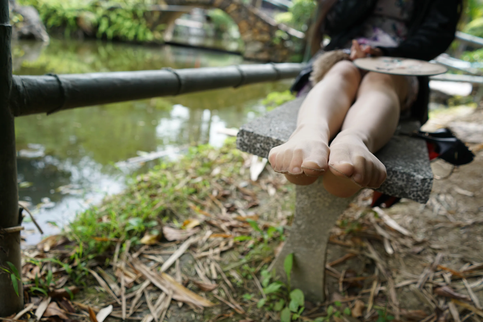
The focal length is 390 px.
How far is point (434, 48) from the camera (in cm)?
85.8
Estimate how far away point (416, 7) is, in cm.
90.0
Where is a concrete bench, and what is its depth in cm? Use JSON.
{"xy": [326, 204], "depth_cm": 71.6}
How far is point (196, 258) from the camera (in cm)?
83.1
